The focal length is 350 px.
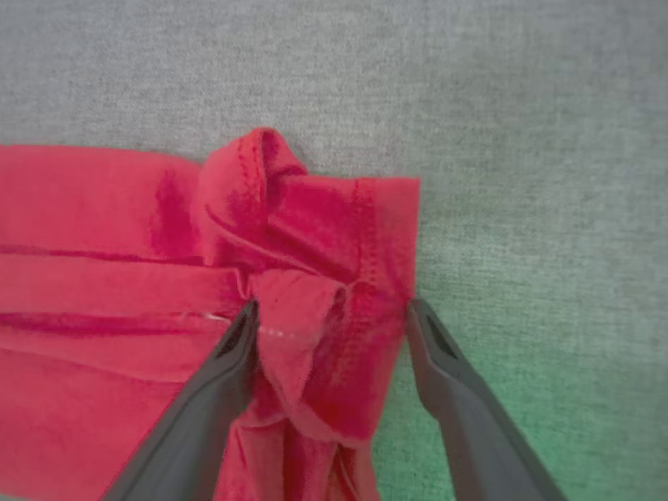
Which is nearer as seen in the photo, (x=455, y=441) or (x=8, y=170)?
(x=455, y=441)

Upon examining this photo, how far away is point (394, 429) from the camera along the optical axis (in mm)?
102

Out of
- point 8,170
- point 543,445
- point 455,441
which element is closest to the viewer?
point 455,441

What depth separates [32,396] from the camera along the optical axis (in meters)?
0.122

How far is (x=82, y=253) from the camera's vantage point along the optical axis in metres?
0.120

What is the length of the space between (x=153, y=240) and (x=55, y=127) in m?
0.066

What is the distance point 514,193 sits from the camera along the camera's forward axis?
100 mm

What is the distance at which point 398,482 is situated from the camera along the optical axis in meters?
0.101

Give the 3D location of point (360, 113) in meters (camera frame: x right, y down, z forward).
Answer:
(0.008, -0.044, 0.110)

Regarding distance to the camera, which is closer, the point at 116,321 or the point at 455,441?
the point at 455,441

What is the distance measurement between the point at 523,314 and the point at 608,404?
0.031 m

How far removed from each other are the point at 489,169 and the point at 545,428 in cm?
7.3

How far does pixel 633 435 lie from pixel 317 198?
10.6 cm

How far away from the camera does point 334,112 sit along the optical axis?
0.366 ft

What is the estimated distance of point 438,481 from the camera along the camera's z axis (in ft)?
0.323

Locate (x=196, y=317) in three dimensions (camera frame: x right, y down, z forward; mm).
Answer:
(-44, 22, 111)

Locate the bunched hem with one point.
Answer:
[327, 335]

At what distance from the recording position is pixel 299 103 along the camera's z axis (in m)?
0.114
